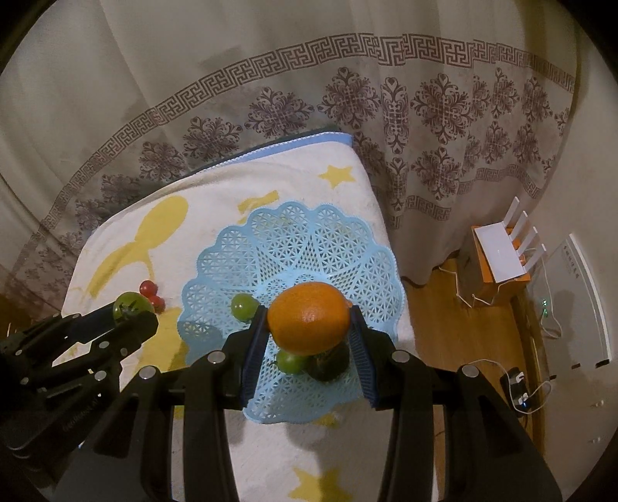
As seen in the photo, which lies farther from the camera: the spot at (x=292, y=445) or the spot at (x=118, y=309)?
the spot at (x=292, y=445)
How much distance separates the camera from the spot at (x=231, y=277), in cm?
26 cm
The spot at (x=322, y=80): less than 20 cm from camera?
no
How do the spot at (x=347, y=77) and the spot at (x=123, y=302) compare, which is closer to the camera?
the spot at (x=123, y=302)
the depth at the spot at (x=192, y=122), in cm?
40 cm
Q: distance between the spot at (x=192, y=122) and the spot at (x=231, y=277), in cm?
36 cm
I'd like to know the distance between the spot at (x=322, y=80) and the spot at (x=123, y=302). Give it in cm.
45 cm
